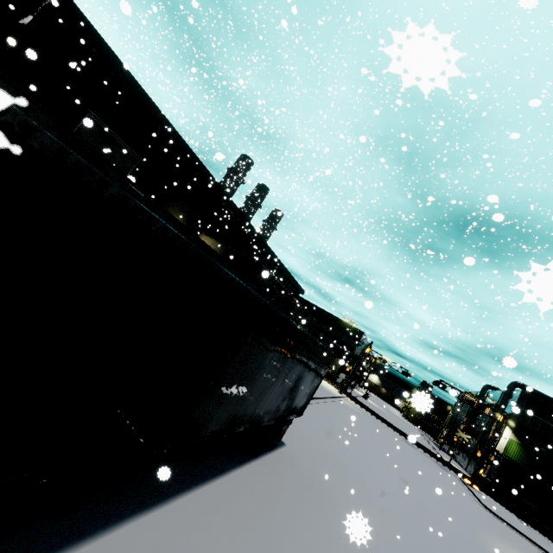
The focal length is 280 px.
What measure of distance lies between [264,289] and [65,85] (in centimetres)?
1688

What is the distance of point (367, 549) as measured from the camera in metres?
7.41

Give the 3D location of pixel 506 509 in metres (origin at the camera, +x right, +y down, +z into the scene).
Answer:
(25.66, 25.95, 30.81)

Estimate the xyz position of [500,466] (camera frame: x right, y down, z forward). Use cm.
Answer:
(2869, 2427, 3538)

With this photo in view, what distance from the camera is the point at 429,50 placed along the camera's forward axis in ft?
1.30

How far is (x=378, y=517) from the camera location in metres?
9.70

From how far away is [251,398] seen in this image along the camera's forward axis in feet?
20.0

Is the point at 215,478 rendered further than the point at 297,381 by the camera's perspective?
No

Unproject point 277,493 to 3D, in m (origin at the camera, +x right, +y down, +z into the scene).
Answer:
(0.03, 5.74, 7.30)

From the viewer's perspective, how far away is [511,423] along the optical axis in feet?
131

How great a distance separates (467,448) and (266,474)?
60978mm

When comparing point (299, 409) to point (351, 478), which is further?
point (351, 478)

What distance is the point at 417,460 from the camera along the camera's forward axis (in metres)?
27.5

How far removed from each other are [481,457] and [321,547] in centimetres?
3640

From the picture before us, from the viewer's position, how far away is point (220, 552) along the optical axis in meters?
4.67

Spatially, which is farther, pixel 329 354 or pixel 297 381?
pixel 329 354

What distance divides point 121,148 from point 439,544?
2562cm

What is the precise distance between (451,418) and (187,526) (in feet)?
289

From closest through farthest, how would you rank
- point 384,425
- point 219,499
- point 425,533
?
point 219,499, point 425,533, point 384,425

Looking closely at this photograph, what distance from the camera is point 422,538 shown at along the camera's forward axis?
10328mm

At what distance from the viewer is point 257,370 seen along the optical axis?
18.8 feet

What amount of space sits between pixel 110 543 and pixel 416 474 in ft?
77.1

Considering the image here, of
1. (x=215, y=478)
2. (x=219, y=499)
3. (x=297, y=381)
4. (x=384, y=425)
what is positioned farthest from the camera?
(x=384, y=425)
